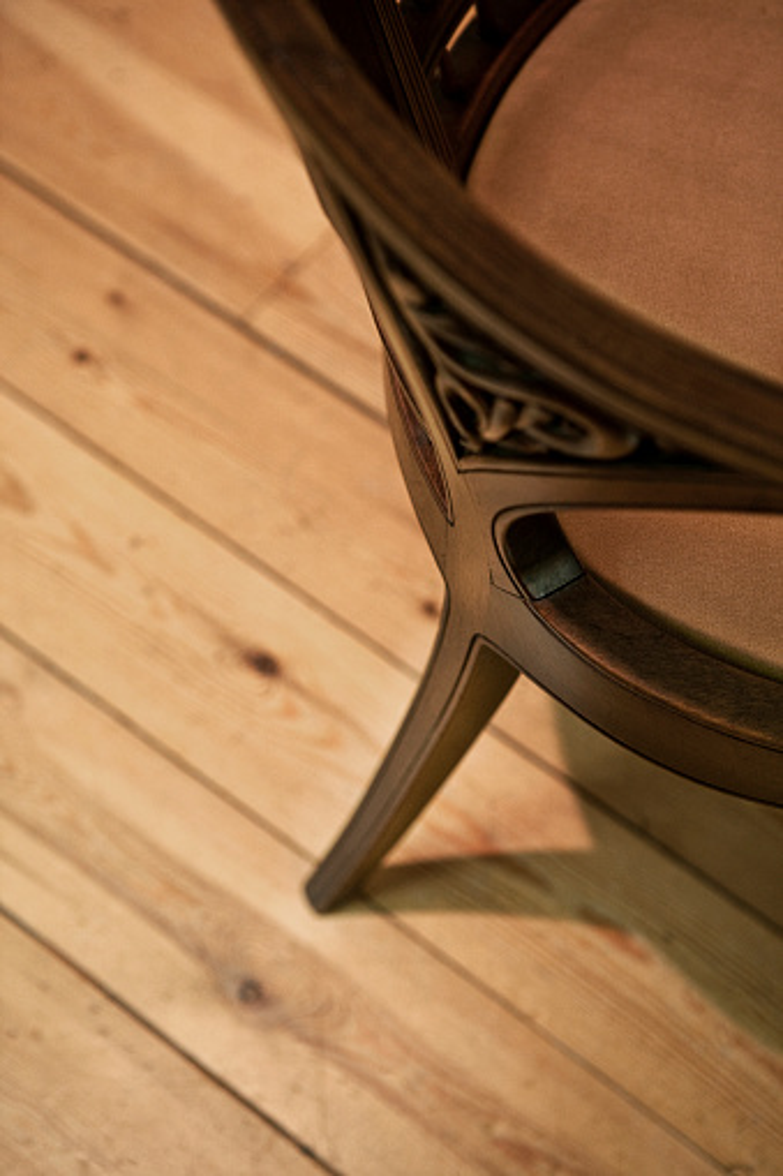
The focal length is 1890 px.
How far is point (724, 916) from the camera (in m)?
1.773
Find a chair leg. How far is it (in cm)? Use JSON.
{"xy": [419, 756], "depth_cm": 153.4}
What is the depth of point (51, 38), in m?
2.235
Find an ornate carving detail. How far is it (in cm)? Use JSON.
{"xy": [497, 384], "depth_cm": 102.9}
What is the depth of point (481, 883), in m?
1.797
